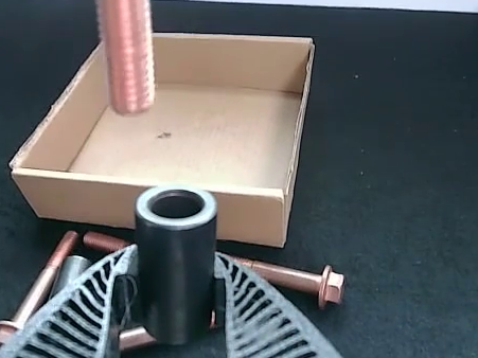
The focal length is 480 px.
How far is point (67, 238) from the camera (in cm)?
27.2
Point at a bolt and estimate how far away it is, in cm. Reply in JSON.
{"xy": [66, 245], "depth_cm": 26.9}
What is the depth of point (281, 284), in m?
0.247
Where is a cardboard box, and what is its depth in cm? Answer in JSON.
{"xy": [220, 130], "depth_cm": 34.2}
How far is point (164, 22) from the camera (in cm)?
48.0
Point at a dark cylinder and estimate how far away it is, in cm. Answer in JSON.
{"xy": [166, 319], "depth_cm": 12.2}
